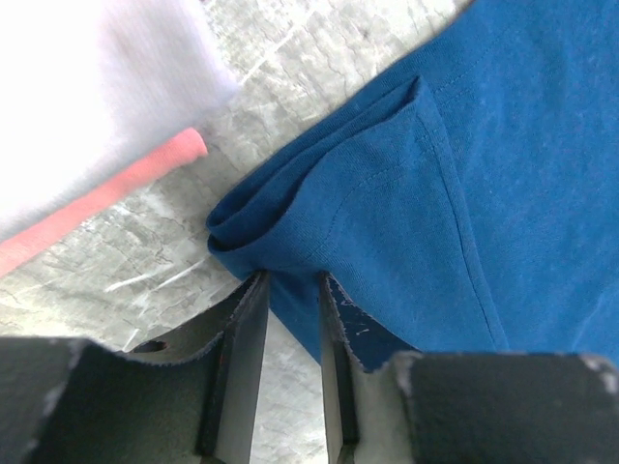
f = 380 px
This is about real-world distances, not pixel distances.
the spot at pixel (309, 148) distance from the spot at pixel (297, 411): 12.6 cm
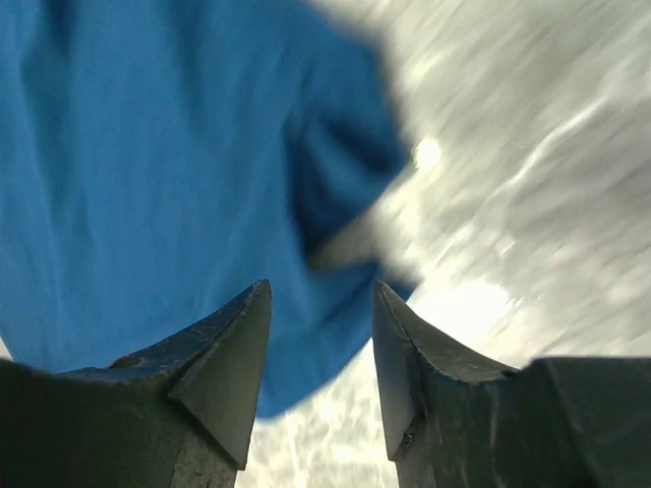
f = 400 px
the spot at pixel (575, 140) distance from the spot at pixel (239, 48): 18.6 cm
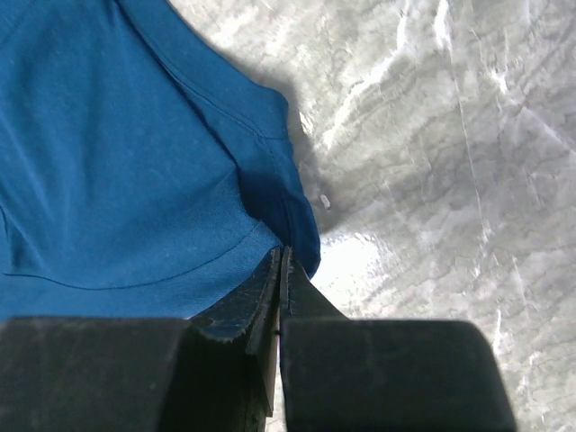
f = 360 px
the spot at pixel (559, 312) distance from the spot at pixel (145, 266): 22.7 cm
